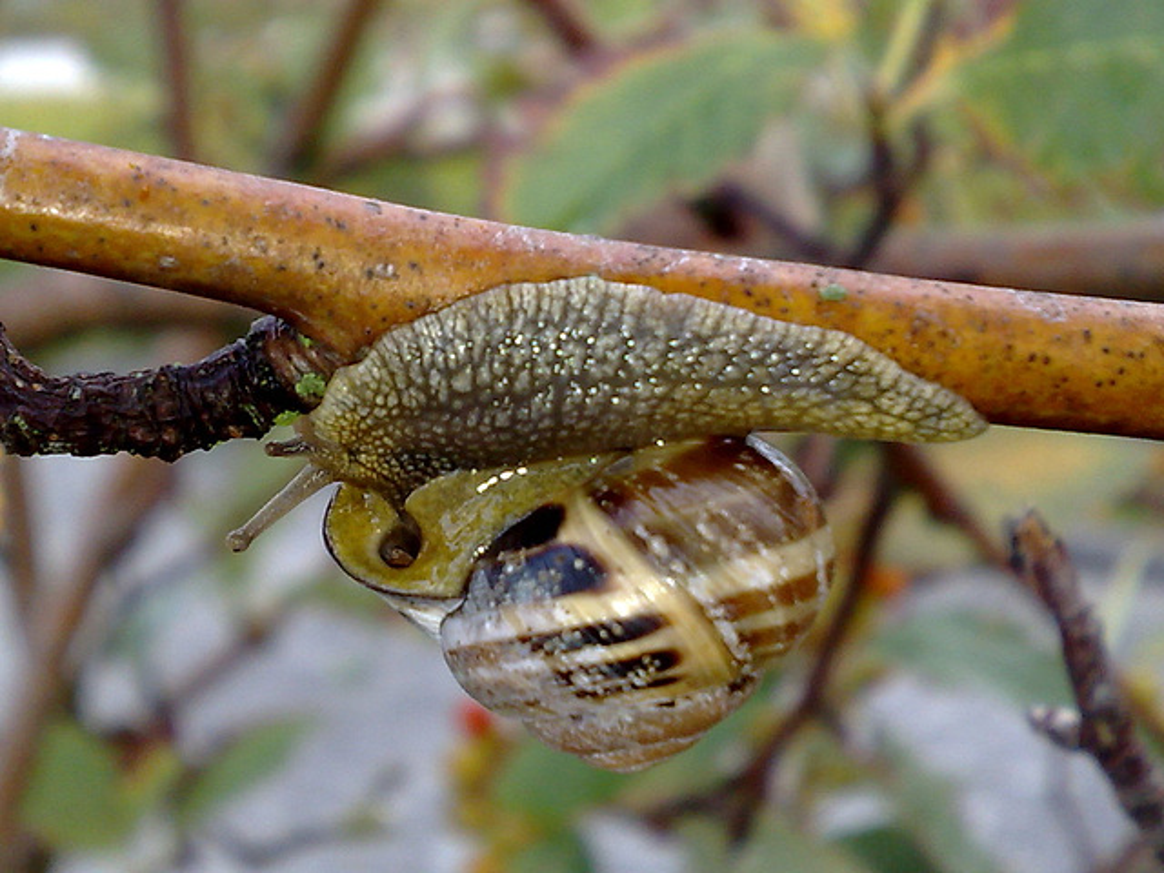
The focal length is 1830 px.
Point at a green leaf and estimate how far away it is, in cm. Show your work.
Position in the image: (655, 130)
Edge pixels: (502, 210), (812, 42)
Size in pixels = sqrt((812 - 502)**2 + (210 - 42)**2) = 353 px
Physical size ~ 2.7 cm
Distance = focal length * physical size / size in pixels = 1830 * 2.7 / 353 = 14.0 cm
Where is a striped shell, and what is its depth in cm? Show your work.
Position in the image: (644, 601)
Edge pixels: (473, 695), (815, 499)
Size in pixels = sqrt((815 - 473)**2 + (695 - 499)**2) = 394 px
Physical size ~ 2.3 cm
Distance = focal length * physical size / size in pixels = 1830 * 2.3 / 394 = 10.7 cm
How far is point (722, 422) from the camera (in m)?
0.107
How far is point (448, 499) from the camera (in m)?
0.112
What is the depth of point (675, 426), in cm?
10.8
